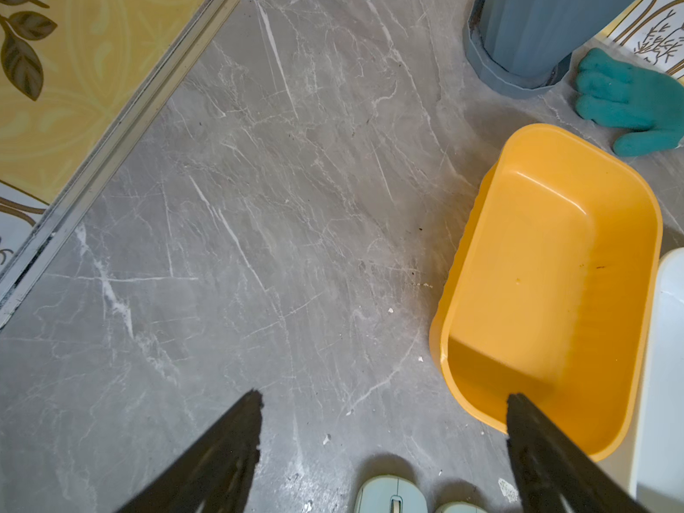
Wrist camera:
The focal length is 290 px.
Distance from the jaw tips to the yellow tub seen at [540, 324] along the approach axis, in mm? 165 millimeters
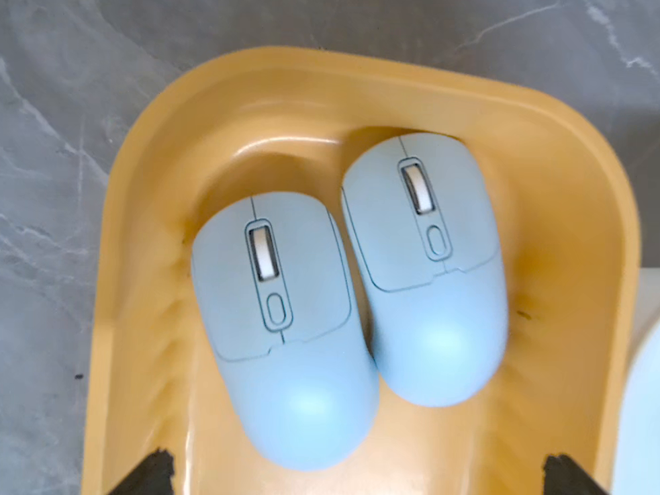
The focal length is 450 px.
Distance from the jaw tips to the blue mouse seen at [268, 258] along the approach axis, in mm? 82 millimeters
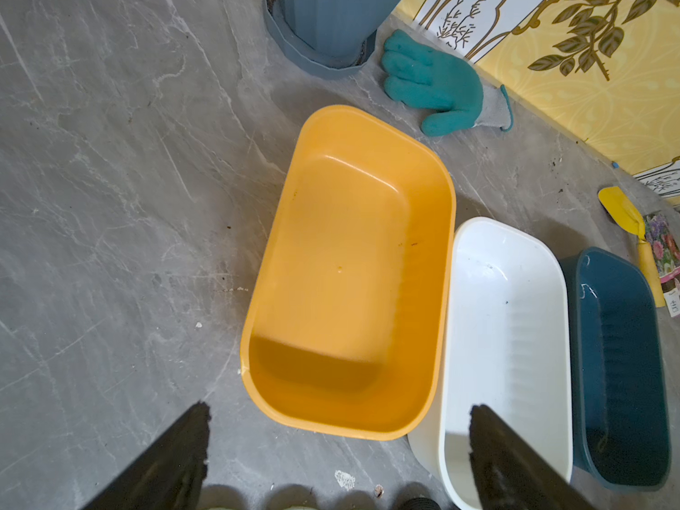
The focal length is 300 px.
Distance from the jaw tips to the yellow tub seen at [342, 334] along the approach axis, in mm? 165 millimeters
